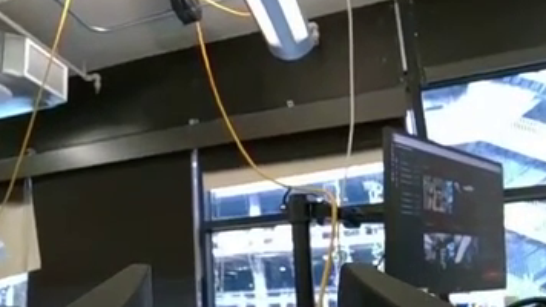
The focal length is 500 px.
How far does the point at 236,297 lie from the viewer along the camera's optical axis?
121.31 inches

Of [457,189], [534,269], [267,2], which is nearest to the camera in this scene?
[457,189]

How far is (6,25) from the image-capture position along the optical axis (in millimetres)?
2838

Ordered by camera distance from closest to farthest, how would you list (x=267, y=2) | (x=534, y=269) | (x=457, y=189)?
(x=457, y=189), (x=267, y=2), (x=534, y=269)

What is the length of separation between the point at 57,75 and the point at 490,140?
2670 millimetres

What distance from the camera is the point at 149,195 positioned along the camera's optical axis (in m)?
3.254

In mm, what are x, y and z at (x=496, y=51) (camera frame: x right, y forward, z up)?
(1245, 3118, 567)

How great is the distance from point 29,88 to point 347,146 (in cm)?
195.8

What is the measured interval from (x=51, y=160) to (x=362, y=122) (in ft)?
7.023

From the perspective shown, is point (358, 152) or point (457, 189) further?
point (358, 152)

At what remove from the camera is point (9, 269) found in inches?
127.43

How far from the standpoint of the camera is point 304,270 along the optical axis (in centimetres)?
119.6

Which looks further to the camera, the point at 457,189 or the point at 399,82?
the point at 399,82

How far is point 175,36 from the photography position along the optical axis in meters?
3.326

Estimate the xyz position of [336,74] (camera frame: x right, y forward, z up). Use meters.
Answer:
(0.374, 3.241, 0.480)

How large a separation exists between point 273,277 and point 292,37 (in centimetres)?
148.3

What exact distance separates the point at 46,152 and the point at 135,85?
82.2 centimetres

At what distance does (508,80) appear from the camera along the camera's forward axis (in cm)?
317.9

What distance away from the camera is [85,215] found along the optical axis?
3286 millimetres

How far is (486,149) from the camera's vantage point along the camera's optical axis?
3.117 metres

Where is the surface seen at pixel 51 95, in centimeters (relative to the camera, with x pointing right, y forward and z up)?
(-141.3, 303.4, 37.2)

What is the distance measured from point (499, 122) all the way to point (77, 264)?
2.794m

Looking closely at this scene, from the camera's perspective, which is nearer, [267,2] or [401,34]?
[267,2]
